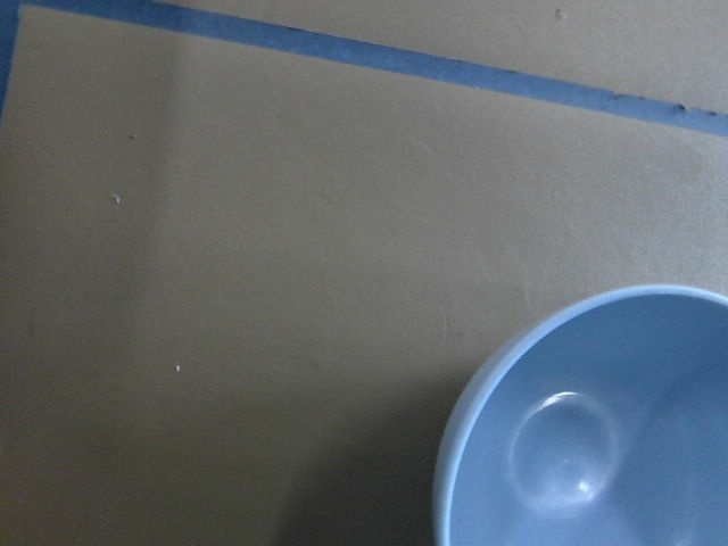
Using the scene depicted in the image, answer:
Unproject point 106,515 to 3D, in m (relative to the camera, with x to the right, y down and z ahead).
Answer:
(-0.089, 0.083, 0.182)

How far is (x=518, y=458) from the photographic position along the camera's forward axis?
0.195 m

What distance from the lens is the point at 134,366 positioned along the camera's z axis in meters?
0.187

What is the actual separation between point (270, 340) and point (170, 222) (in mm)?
56

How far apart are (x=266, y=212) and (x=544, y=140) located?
0.115 metres

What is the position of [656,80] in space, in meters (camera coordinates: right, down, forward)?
(0.124, -0.083, 0.224)

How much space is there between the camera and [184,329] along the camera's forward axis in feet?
0.623

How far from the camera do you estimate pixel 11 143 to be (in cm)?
18.5

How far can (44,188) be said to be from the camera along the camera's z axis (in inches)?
7.31

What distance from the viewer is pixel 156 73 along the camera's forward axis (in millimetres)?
194

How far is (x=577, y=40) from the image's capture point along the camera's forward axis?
0.722 ft

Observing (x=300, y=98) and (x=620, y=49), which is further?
(x=620, y=49)

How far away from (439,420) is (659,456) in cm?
8.4

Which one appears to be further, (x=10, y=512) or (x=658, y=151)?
(x=658, y=151)

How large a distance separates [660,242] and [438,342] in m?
0.104

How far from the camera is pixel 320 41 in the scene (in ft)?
0.668

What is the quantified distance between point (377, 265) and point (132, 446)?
0.108 meters

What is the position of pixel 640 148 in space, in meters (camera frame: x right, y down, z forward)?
(0.116, -0.054, 0.221)

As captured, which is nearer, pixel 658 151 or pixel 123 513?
pixel 123 513

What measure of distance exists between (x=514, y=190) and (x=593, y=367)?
2.92 inches

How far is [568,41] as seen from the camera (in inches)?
8.63
